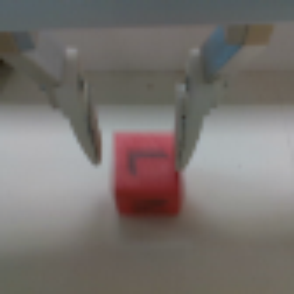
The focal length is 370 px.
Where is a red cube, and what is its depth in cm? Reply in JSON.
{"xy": [148, 180], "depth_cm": 18.4}
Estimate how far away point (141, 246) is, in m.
0.195
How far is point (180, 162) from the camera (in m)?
0.184
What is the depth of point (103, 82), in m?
0.281
